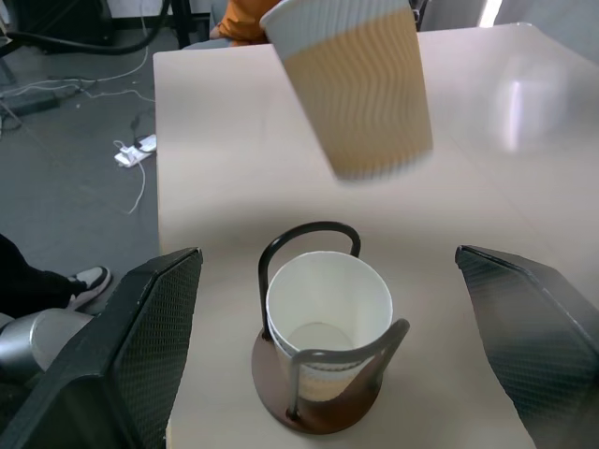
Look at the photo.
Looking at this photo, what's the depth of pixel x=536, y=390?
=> 7.0 centimeters.
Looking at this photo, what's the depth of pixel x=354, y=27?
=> 16.2 centimeters.
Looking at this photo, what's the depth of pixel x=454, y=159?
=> 46.9 centimeters.
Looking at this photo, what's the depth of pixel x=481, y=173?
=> 45.3 centimeters.
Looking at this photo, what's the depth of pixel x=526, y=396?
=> 7.3 centimeters.
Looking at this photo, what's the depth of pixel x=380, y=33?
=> 16.5 centimeters.
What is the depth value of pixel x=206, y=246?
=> 37.2 centimeters.
